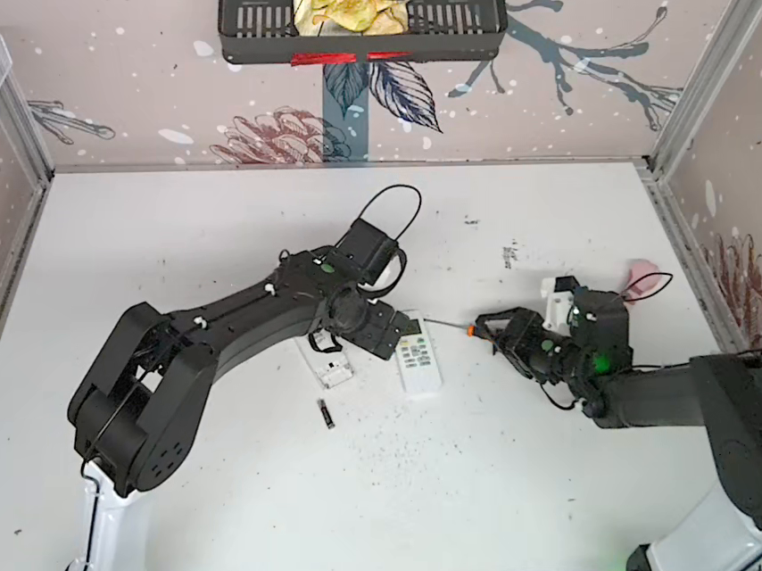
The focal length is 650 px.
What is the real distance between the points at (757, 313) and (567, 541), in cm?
49.2
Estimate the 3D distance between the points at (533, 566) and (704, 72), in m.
0.842
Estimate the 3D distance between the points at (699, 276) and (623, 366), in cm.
46.0
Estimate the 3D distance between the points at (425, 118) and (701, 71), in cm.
47.2
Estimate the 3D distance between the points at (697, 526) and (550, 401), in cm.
26.8
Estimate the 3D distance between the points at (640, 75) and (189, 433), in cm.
99.0
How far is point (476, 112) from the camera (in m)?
1.209
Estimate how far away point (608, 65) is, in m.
1.120
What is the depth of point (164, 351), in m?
0.553
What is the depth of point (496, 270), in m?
1.086
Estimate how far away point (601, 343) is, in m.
0.766
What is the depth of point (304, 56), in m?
0.915
